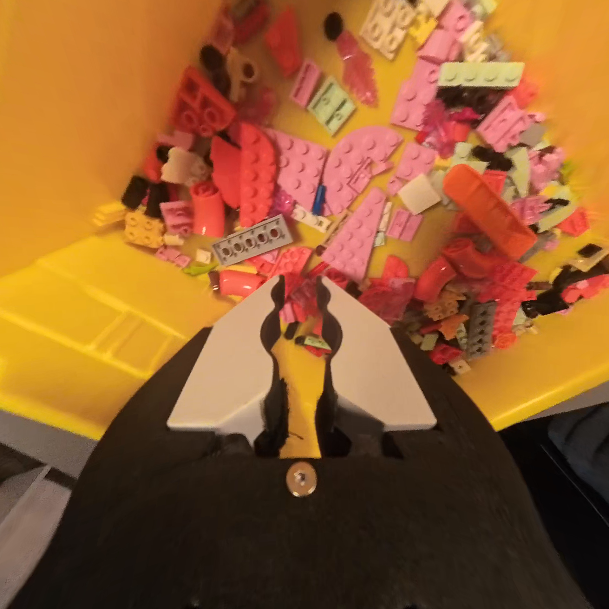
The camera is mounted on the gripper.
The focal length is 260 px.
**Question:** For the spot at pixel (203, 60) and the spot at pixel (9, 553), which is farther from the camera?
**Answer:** the spot at pixel (9, 553)

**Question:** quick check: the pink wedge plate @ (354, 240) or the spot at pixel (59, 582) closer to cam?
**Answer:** the spot at pixel (59, 582)

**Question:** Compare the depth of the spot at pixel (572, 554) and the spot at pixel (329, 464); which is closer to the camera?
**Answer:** the spot at pixel (329, 464)

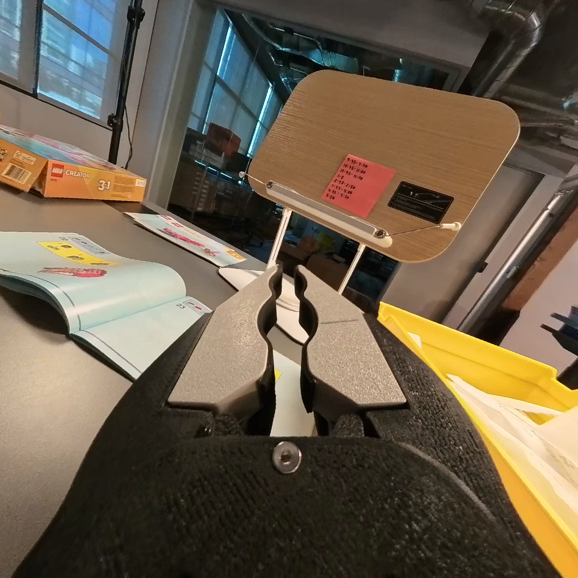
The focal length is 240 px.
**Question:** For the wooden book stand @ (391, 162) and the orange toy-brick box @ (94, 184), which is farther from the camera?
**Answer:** the orange toy-brick box

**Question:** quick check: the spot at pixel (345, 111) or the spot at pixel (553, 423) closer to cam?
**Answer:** the spot at pixel (553, 423)

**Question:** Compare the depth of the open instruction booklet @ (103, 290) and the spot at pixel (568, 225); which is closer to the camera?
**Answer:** the open instruction booklet @ (103, 290)

